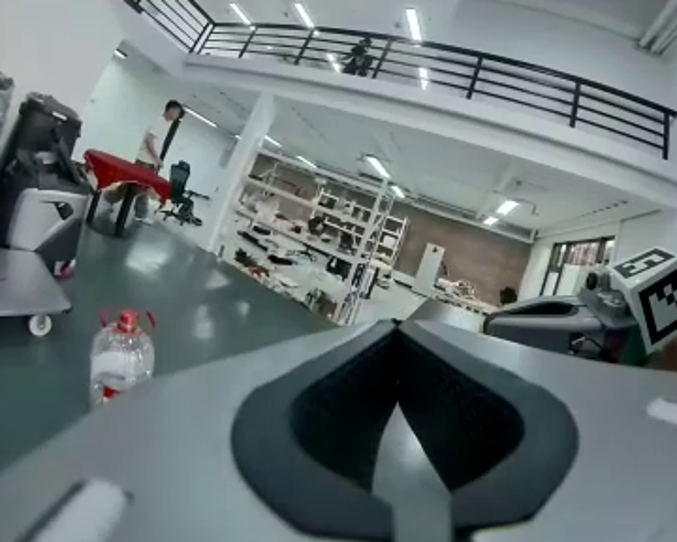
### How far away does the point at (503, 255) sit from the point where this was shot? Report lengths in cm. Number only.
695.1

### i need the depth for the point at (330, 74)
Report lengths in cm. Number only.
302.5

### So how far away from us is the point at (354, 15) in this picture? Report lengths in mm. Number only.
4981

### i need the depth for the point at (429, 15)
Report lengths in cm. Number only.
408.6

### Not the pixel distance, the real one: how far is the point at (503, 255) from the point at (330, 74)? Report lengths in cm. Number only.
641.9

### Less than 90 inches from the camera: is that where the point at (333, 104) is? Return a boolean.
False

